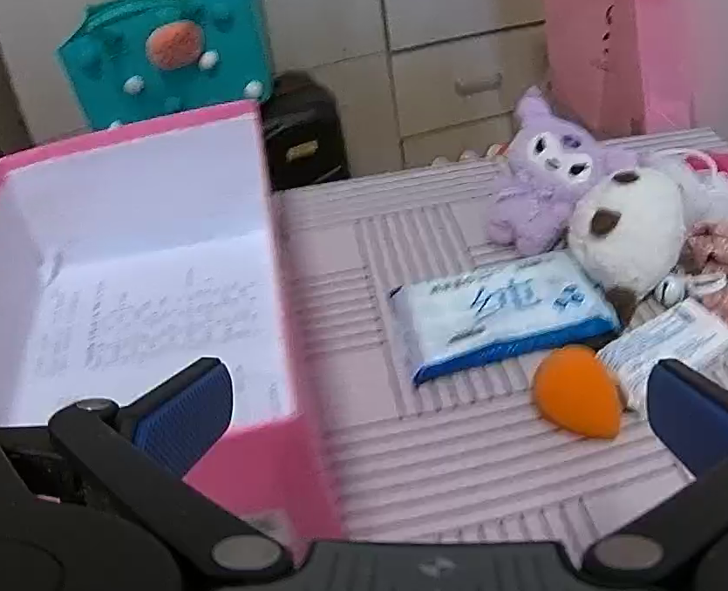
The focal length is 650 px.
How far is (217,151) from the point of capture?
0.445 meters

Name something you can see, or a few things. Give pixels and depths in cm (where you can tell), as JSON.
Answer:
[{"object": "striped pink mat", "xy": [425, 459], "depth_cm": 32.7}, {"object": "smaller white pack", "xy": [674, 346]}, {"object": "blue tissue pack", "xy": [500, 315], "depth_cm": 37.6}, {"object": "purple plush", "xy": [539, 176], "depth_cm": 42.4}, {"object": "pink box", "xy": [286, 285]}, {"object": "orange sponge", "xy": [578, 394], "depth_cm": 32.2}]

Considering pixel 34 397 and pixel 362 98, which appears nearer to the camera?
pixel 34 397

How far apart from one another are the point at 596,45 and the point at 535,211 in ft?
2.036

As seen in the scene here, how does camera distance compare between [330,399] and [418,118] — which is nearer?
[330,399]

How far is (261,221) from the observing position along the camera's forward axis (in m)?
0.488

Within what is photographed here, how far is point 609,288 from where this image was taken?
37.8 centimetres

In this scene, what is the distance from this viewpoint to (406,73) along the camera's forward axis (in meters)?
1.184

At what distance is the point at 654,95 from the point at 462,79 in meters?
0.498

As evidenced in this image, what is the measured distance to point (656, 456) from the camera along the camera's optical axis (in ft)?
0.994

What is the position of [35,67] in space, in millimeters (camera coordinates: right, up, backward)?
(-589, 377, -995)

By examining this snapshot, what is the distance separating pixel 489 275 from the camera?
41.2 centimetres

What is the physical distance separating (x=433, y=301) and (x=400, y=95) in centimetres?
89.5

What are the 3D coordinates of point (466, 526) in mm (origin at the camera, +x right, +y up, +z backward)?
(46, -110, -293)

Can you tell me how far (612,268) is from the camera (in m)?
0.371

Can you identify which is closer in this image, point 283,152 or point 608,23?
point 608,23

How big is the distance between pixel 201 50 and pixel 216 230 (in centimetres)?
50.8

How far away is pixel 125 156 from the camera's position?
43.5cm
